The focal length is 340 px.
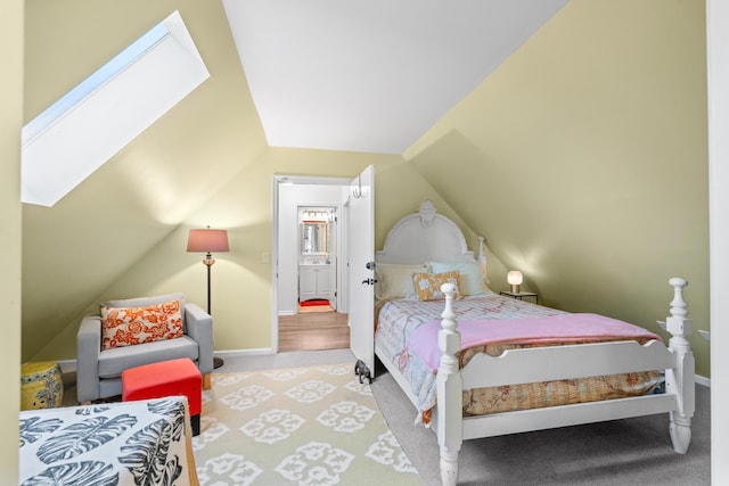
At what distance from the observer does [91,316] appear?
2.91 m

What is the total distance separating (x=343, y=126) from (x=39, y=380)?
3063 mm

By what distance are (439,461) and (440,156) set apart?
2.76m

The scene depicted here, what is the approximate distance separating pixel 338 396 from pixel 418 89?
2.49 metres

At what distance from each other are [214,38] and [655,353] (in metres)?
3.01

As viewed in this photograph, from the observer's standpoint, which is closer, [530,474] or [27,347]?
[530,474]

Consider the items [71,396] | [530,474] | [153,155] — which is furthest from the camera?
[71,396]

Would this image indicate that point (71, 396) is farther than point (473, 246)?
No

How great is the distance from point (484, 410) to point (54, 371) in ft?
9.90

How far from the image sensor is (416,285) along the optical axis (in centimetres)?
351

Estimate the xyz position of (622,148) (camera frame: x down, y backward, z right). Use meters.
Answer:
(-0.57, -2.04, 1.57)

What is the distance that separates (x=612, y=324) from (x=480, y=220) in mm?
2009

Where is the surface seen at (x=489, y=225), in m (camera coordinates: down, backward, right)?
(-0.20, -3.96, 1.47)

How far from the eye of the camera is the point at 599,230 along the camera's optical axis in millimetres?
2703

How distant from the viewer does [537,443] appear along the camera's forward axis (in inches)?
83.0

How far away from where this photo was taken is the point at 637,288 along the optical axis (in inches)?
113

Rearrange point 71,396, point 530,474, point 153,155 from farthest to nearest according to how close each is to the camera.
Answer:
point 71,396 → point 153,155 → point 530,474

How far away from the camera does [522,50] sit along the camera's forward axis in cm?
193

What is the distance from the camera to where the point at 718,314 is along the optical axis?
524mm

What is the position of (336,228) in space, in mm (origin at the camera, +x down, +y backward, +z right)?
(-293, -6664, -552)

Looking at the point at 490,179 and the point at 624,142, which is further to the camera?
the point at 490,179

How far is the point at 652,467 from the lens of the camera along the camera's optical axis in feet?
6.13

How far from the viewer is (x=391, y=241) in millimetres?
4078
